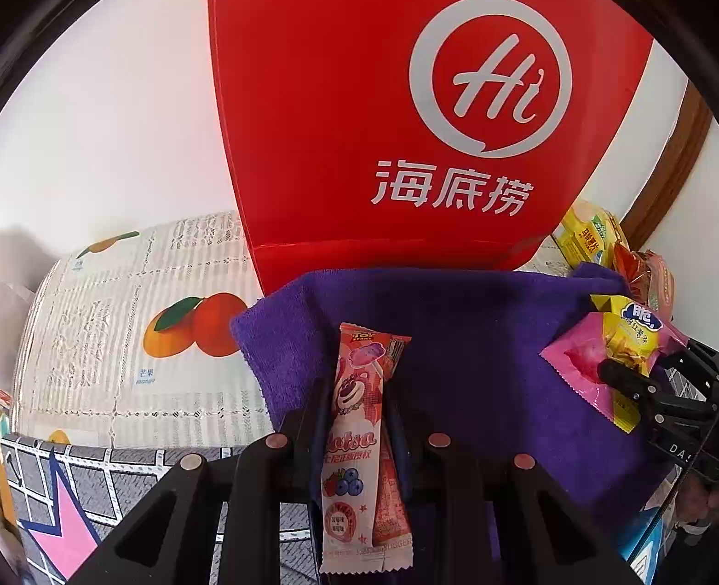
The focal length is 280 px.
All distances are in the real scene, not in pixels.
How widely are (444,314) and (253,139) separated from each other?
5.76 inches

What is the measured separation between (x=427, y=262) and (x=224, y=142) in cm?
13.9

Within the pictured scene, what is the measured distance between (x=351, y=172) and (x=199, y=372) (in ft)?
0.469

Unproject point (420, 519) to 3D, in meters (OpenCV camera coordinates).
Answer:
(0.033, 0.119, 0.112)

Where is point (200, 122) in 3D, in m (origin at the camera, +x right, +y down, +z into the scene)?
(-0.122, -0.137, 0.167)

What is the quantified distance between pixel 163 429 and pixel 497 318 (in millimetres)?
233

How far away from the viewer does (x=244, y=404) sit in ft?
0.467

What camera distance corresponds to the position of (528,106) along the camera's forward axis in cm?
9.2

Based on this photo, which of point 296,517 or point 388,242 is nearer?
point 296,517

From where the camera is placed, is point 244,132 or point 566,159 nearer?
point 244,132

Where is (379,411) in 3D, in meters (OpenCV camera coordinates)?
(0.007, 0.042, 0.094)

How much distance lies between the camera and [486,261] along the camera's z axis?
0.635 feet

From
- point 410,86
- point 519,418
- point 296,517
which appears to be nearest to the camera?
point 410,86

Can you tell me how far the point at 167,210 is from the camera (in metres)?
0.216

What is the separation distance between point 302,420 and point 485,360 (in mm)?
135

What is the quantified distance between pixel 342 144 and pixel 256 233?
6.6 cm

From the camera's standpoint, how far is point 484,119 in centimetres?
10.0

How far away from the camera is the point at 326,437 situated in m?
0.088

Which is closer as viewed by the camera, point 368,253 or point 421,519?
point 421,519

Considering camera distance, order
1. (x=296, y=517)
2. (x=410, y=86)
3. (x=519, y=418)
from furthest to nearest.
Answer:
(x=519, y=418) > (x=296, y=517) > (x=410, y=86)

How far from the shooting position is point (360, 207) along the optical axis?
0.141 m

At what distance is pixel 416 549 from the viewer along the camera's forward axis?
0.101 m

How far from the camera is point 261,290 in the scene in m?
0.193
